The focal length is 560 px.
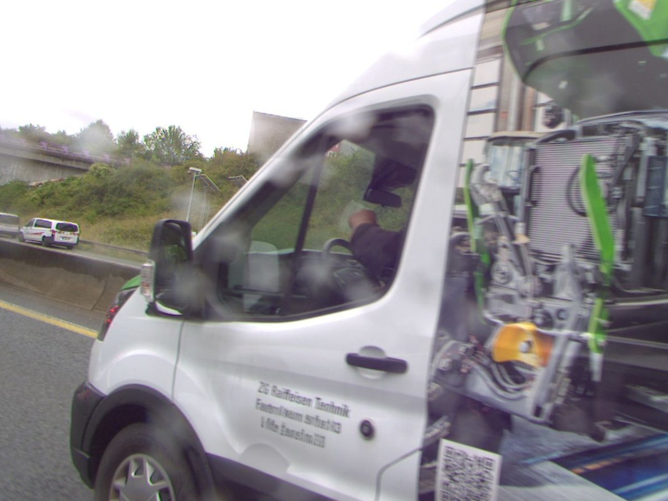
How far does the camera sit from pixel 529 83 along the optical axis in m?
1.48

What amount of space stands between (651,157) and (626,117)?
12cm

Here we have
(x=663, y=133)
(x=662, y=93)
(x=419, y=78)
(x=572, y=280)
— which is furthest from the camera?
(x=419, y=78)

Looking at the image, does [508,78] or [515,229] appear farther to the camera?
[508,78]

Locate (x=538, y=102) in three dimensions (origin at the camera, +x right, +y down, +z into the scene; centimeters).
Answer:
(54, -38, 142)

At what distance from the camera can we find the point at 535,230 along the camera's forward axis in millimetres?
1309

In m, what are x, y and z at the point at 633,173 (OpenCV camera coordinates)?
(0.78, -0.19, 1.37)

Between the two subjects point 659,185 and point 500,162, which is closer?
point 659,185

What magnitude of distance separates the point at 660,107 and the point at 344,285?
53.3 inches

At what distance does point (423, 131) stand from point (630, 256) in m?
1.00

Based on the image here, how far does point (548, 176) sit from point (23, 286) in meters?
11.6

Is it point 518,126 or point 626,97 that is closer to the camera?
point 626,97

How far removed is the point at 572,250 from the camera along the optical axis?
50.8 inches

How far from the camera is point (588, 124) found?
144 centimetres

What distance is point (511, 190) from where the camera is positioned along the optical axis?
156cm

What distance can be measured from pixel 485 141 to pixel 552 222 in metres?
0.32

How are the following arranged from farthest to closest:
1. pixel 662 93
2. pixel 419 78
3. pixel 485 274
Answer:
pixel 419 78
pixel 485 274
pixel 662 93

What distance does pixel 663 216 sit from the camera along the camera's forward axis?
44.8 inches

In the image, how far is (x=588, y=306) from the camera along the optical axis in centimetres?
141

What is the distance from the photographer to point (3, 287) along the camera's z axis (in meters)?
11.3

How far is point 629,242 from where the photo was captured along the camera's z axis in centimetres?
117

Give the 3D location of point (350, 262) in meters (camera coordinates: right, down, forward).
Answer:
(0.08, 0.05, 2.26)

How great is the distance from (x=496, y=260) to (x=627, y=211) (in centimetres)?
35
